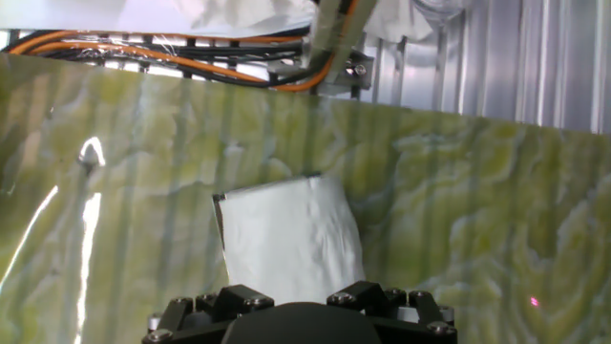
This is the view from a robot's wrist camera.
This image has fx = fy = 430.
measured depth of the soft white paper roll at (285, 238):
28.6cm
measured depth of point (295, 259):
28.4cm
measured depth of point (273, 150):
40.4cm
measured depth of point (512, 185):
41.5cm
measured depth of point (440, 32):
42.2cm
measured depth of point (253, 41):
40.6cm
